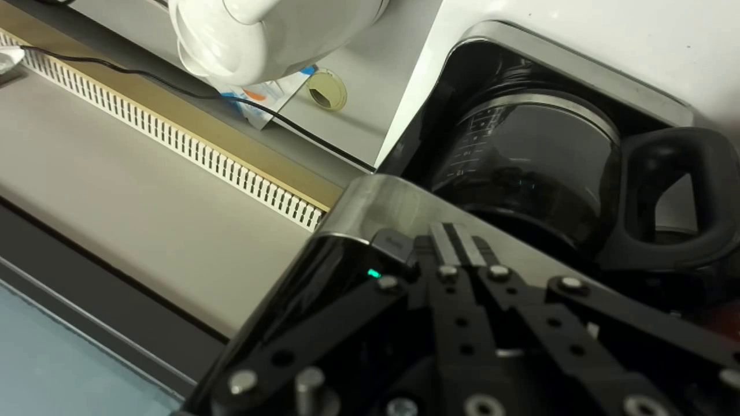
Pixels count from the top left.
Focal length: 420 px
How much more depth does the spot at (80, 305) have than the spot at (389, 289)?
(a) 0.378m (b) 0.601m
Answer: a
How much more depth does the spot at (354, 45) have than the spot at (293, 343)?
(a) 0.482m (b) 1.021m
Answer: a
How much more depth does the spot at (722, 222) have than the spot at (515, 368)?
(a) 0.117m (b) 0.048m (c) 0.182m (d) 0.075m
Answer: a
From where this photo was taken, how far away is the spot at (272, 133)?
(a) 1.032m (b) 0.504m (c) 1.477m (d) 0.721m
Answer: d
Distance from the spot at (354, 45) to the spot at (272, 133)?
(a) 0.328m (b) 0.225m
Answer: b
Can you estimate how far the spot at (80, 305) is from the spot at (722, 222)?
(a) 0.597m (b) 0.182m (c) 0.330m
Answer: a
